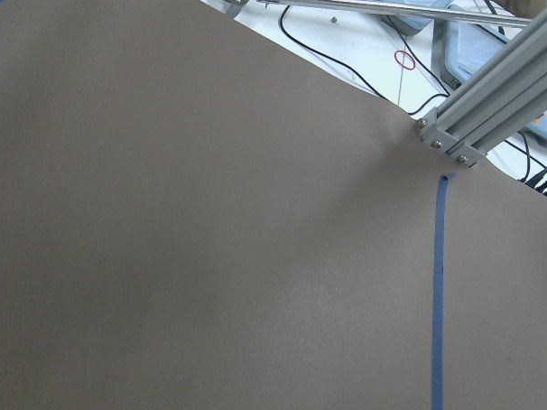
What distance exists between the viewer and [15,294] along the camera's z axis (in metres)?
0.224

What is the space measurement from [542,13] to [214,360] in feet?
1.146

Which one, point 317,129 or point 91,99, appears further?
point 317,129

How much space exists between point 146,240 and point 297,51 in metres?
0.420

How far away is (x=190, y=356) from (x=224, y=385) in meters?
0.026

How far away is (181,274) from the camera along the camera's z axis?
26.5 centimetres

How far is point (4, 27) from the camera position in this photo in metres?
0.298

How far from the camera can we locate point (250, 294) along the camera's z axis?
276 mm

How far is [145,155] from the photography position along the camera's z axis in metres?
0.295

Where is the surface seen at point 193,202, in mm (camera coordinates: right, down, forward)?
(-56, -2, 293)

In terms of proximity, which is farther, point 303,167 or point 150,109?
point 303,167

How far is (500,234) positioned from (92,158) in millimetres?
374

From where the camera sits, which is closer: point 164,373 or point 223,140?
point 164,373

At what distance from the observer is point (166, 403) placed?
0.746 feet

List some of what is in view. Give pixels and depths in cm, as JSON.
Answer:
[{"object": "aluminium post", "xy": [495, 100], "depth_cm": 36.6}]

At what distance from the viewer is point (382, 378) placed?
28.5cm

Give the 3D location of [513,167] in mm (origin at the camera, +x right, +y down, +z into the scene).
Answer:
(373, -58, 650)

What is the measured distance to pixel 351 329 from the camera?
29.4 centimetres
